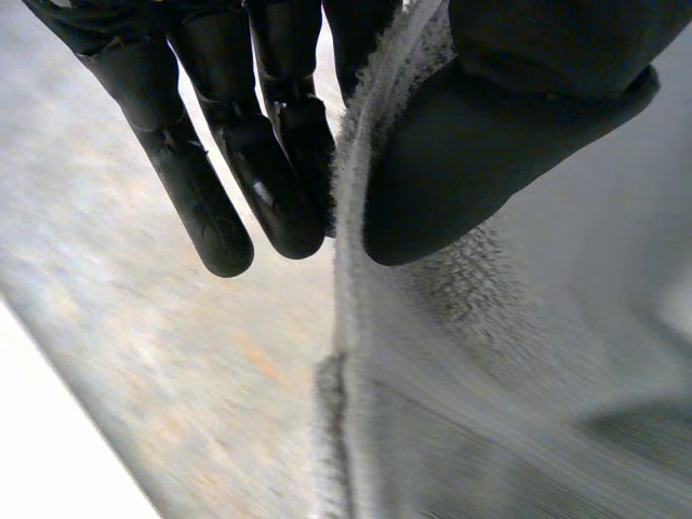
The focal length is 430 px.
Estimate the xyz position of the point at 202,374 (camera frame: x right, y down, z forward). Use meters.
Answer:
(-0.207, 0.160, 0.607)

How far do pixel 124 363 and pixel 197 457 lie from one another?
18.5 centimetres

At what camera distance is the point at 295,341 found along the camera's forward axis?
0.59 m

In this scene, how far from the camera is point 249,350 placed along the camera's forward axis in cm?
60.4

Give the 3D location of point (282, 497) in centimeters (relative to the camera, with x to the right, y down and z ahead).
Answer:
(-8.1, 29.5, 52.9)

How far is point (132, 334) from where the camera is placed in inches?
25.50

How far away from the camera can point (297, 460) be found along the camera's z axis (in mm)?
541

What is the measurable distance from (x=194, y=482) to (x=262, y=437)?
0.11 meters

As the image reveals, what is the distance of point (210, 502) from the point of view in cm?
54.8

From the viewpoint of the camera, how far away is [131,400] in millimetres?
615

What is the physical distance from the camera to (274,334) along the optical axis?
1.979ft

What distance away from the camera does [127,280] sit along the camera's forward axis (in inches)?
26.71

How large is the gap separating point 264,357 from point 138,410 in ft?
0.66

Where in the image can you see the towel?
[453,357]

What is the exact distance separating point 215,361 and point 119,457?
7.34 inches
